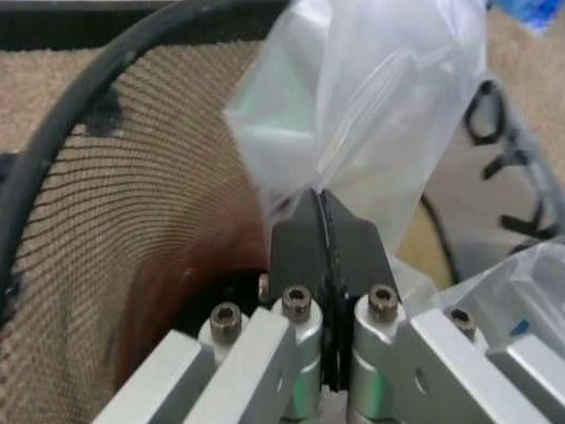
how far apart pixel column 429, row 37 and the garbage bag at pixel column 376, row 92
No need to be exact.
Going straight from pixel column 429, row 37 to the garbage bag at pixel column 376, row 92 covers 26 mm.

Depth check: which is nearer the camera, pixel column 429, row 37 or pixel column 431, row 368?
Weighing pixel column 429, row 37 against pixel column 431, row 368 for camera distance, the nearer is pixel column 431, row 368.

depth of the garbage bag at pixel column 376, row 92 relative to pixel column 335, row 276, how much more
No need to be exact.
From the viewpoint, the garbage bag at pixel column 376, row 92 is farther than pixel column 335, row 276 by approximately 38 mm.

What distance is pixel column 449, row 375 from the camera at? No need to be exact.
The distance between the lens and pixel column 449, row 375 is 67 mm.

Tell which is farther away: pixel column 428, row 365 or pixel column 368, row 124.
In this photo, of pixel column 428, row 365 and pixel column 368, row 124, the more distant one is pixel column 368, row 124.

So how far away from us is pixel column 548, row 137 in this picture? No need to be exact.
Pixel column 548, row 137 has a depth from the camera of 584 mm.

